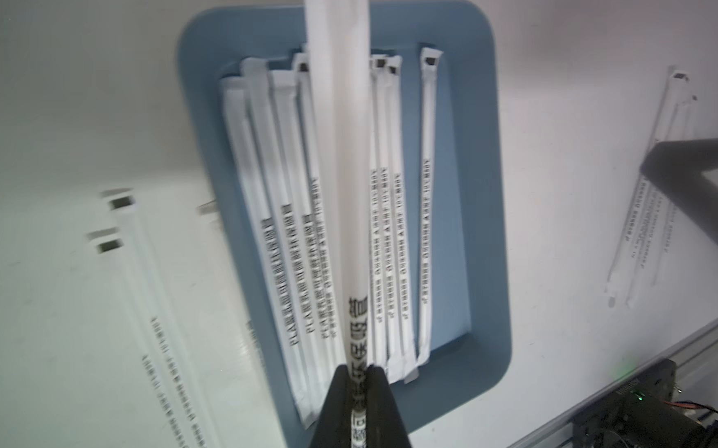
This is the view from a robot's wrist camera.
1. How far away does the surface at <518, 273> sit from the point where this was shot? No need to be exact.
27 centimeters
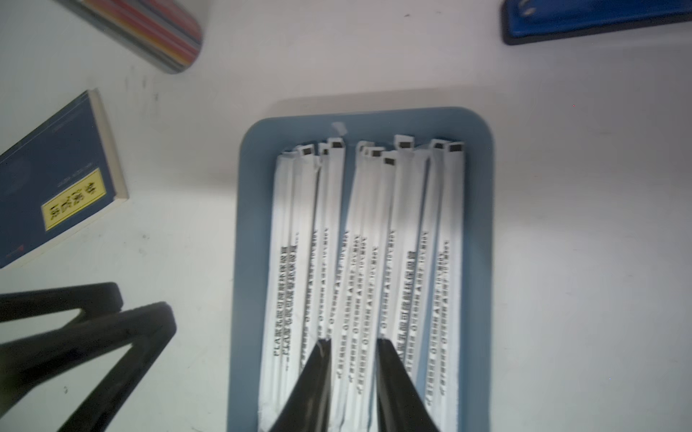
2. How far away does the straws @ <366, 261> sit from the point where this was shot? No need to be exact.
20 centimeters
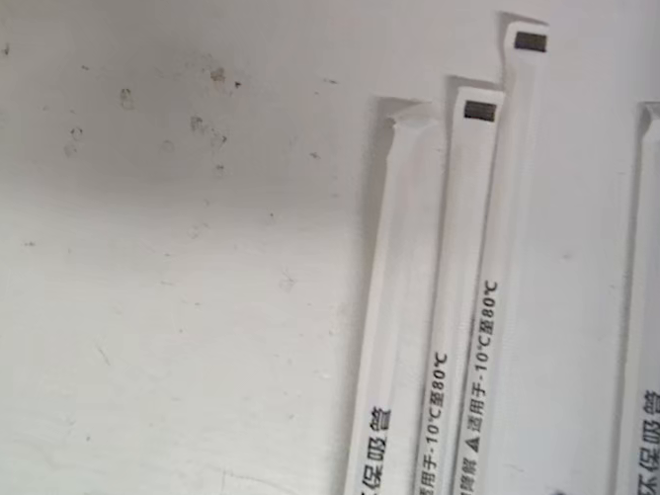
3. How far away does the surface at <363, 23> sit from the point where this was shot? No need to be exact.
19 centimeters
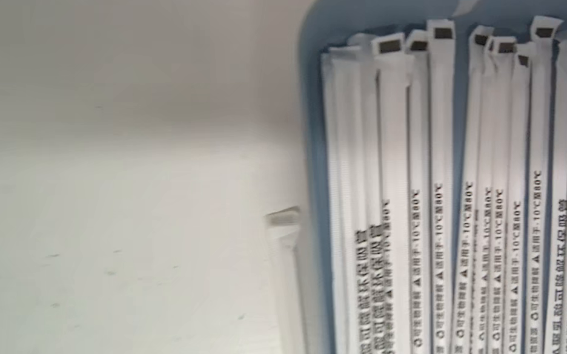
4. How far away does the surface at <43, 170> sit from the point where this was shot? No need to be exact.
20 centimeters
